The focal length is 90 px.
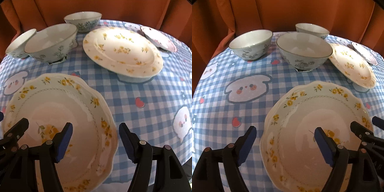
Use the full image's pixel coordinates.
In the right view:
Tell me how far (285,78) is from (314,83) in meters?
0.08

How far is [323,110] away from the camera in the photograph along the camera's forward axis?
6.41 inches

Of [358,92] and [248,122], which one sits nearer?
[248,122]

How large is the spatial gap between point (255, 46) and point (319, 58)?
5.41 inches

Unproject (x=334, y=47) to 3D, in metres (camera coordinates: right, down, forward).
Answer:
(0.161, -0.172, 0.254)

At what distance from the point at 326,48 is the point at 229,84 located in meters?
0.26

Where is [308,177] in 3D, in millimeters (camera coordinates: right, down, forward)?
(36, 134, 103)

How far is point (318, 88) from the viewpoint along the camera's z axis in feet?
0.53

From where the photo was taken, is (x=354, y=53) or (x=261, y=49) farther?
(x=354, y=53)

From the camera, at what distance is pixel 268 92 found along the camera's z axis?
7.48 inches

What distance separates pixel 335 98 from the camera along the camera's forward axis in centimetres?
16.4

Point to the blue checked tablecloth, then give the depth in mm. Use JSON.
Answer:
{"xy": [224, 112], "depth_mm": 163}

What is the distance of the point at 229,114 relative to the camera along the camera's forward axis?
0.16 metres

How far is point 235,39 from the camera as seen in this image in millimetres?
203

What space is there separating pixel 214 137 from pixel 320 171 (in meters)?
0.22

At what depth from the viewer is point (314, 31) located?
0.952ft

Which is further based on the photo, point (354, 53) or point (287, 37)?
point (354, 53)

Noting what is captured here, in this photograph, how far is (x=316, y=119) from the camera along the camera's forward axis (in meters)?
0.16
